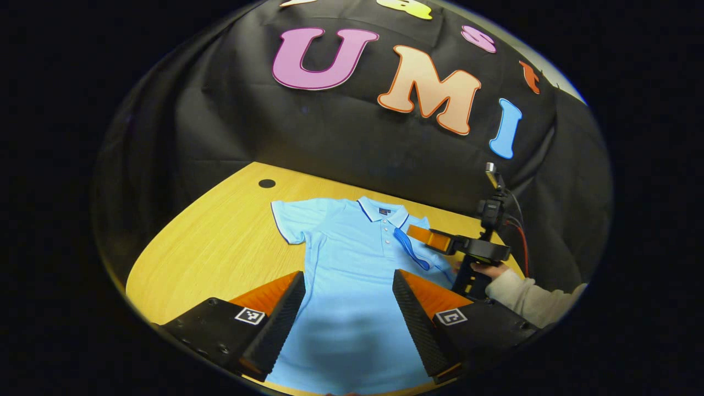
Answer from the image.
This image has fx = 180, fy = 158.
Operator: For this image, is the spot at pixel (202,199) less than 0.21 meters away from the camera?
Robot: nope
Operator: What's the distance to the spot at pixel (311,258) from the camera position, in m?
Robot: About 0.318 meters from the camera.
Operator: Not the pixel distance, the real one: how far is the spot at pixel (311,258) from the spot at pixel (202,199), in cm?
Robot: It's about 35.1 centimeters.
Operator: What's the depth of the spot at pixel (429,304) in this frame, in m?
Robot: About 0.087 meters from the camera.
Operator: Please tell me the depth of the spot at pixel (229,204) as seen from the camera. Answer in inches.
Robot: 14.7 inches or so.
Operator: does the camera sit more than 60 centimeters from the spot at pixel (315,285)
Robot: nope
